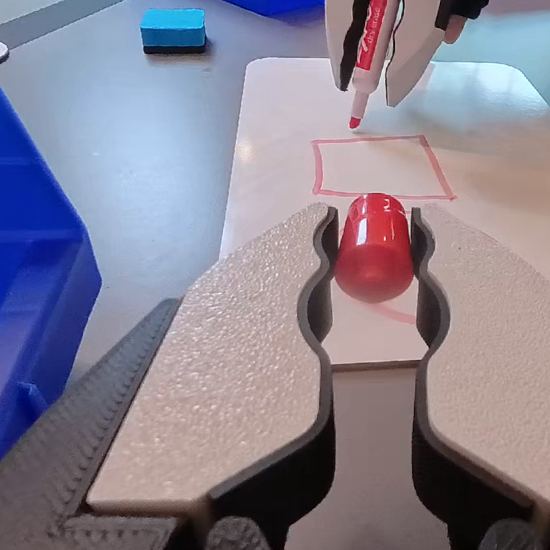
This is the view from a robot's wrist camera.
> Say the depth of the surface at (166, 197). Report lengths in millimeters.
around 301 millimeters
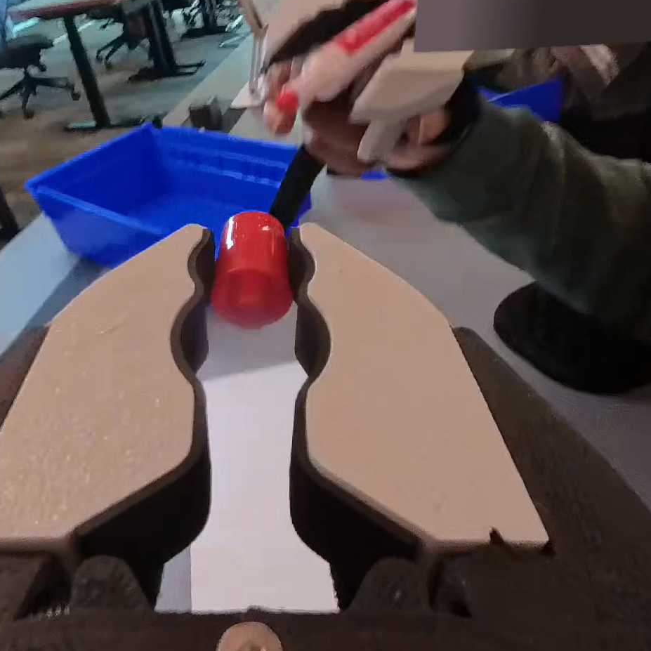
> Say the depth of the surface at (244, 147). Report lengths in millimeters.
around 690 millimeters
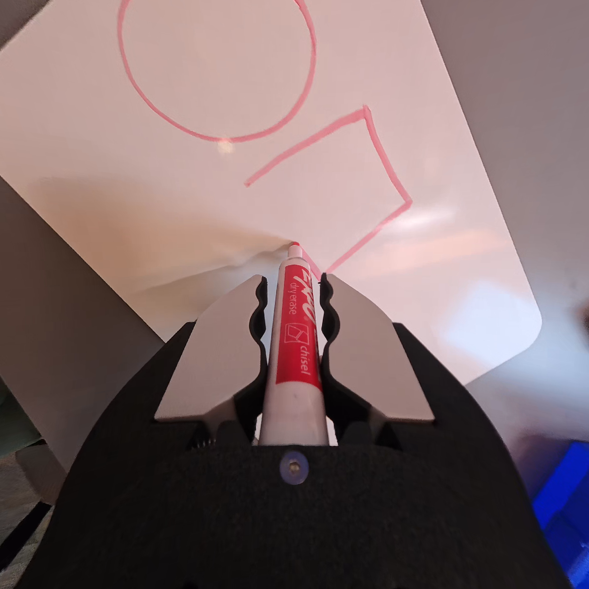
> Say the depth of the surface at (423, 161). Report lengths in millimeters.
around 148 millimeters
